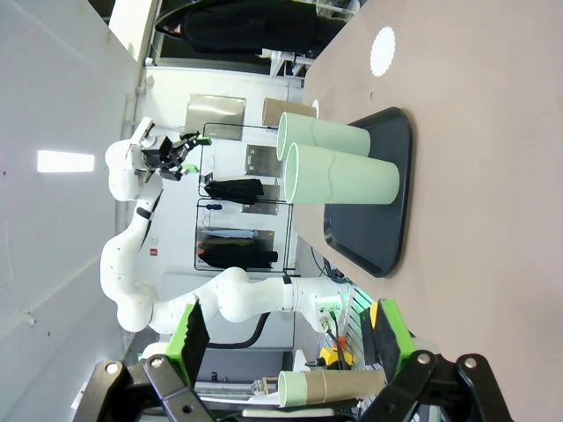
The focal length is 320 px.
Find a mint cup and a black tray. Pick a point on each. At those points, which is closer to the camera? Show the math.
Mint cup: pixel (321, 176), depth ≈ 41.6 cm
Black tray: pixel (364, 232), depth ≈ 55.9 cm
Depths: 41.6 < 55.9
Closer to the camera: mint cup
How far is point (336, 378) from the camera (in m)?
0.667
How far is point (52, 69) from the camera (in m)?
1.844
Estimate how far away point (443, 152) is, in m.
0.349
